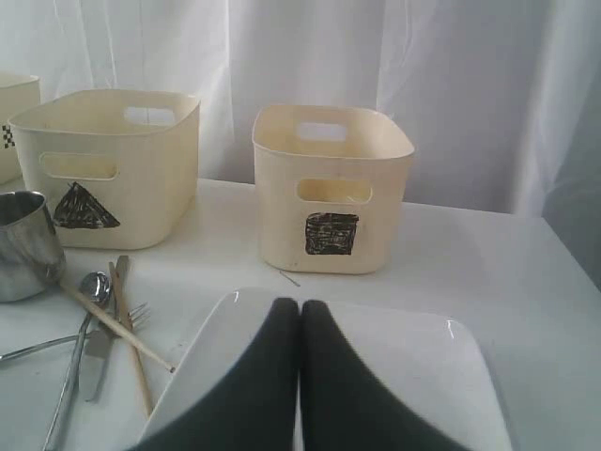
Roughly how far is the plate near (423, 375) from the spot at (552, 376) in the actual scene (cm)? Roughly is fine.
12
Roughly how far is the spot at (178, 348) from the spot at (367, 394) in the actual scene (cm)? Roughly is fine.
38
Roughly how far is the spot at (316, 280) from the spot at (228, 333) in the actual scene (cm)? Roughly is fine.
13
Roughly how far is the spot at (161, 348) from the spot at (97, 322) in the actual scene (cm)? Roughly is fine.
7
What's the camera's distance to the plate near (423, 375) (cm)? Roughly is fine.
40
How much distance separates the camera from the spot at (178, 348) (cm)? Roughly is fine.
42
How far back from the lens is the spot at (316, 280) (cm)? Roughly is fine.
53
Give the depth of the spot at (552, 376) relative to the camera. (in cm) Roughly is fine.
41
